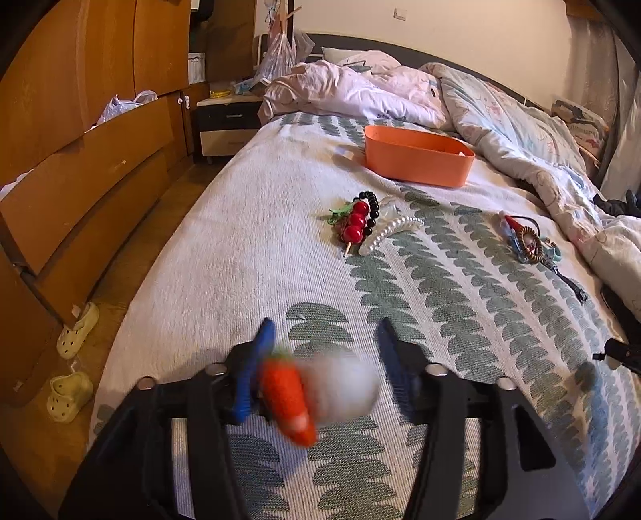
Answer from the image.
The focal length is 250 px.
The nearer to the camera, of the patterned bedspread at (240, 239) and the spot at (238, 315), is the spot at (238, 315).
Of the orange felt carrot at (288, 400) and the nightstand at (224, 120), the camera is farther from the nightstand.
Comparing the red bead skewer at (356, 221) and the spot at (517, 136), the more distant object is the spot at (517, 136).
